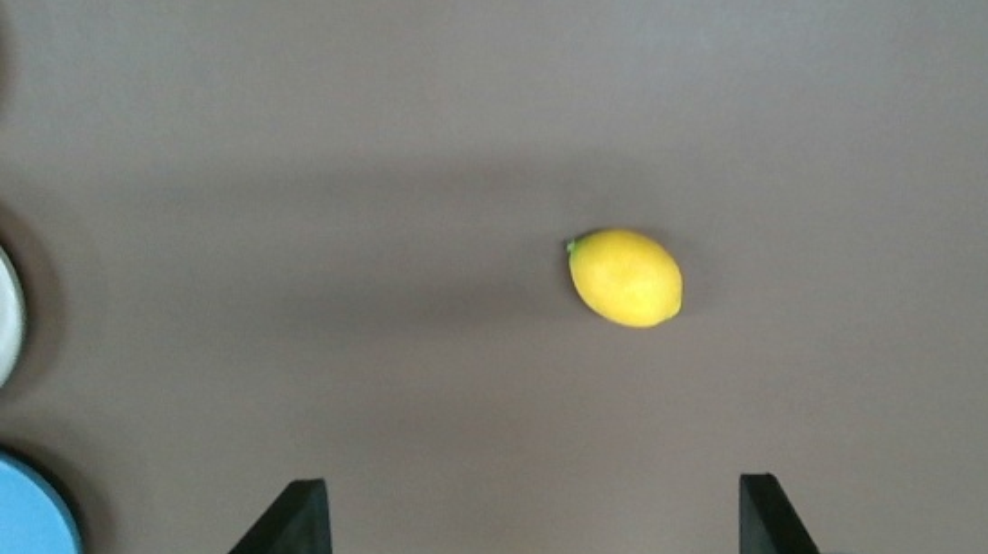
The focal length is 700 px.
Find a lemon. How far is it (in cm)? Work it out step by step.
Location: (627, 278)
Endpoints: (573, 278), (681, 278)
Size in pixels = 681 - 573 = 108 px
Physical size ≈ 7.9 cm
Depth = focal length * physical size / size in pixels = 700 * 7.9 / 108 = 51.2 cm
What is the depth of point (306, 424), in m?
0.58
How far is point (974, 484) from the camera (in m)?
0.58
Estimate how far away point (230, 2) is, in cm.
52.0
